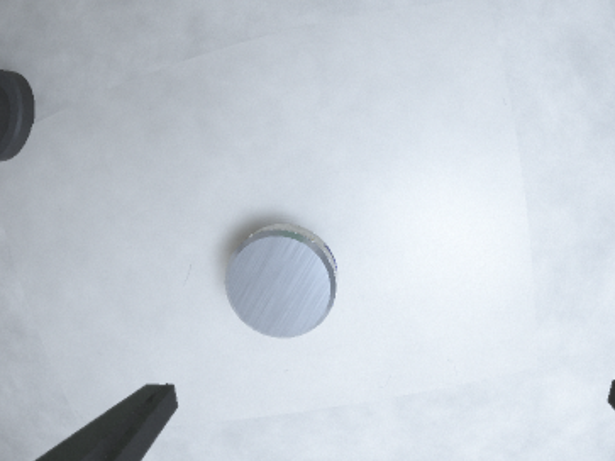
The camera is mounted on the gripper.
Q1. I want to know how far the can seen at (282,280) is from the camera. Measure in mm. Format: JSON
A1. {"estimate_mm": 322}

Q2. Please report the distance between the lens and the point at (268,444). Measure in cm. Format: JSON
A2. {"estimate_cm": 39.4}

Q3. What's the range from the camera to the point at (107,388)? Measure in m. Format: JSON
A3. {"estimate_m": 0.402}

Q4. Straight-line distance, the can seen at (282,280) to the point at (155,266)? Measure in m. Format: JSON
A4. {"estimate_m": 0.124}

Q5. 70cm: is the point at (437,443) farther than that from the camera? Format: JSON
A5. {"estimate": false}

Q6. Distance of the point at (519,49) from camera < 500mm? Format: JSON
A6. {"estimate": true}

